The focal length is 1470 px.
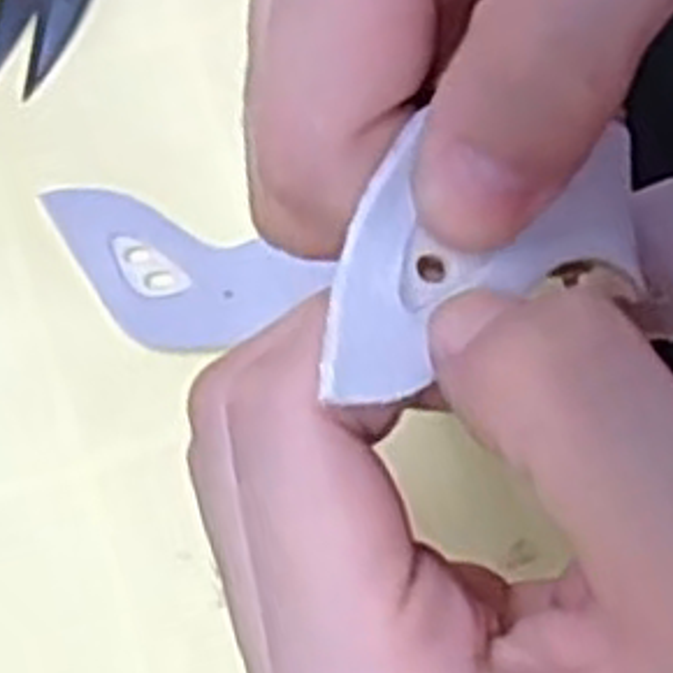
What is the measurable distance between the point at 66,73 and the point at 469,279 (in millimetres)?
158

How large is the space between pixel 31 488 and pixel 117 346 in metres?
0.034

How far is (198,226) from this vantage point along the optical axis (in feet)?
1.012

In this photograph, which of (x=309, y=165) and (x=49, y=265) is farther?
(x=49, y=265)

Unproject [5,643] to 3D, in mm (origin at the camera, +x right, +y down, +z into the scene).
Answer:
(-67, 62, 298)

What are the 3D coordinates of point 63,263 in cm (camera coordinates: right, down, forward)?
(-5.7, -1.5, 30.7)

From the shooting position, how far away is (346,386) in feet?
0.558

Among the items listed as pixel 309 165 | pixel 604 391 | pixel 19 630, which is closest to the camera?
pixel 604 391

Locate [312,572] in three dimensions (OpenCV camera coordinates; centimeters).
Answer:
(-0.3, 2.7, 16.8)

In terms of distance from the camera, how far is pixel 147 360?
12.05 inches

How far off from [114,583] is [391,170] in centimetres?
15.2

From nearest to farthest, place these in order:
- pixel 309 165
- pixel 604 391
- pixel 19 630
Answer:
1. pixel 604 391
2. pixel 309 165
3. pixel 19 630

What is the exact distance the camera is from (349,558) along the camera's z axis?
168mm

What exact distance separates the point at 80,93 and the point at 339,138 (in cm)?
15.0

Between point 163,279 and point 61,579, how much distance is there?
65 millimetres

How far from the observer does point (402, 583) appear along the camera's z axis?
6.63 inches

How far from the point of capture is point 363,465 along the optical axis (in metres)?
0.171

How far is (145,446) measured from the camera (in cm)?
30.6

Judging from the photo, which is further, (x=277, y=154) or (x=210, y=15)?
(x=210, y=15)

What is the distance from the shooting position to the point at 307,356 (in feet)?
0.577

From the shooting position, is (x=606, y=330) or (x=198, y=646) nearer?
(x=606, y=330)

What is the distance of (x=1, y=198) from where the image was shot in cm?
30.9
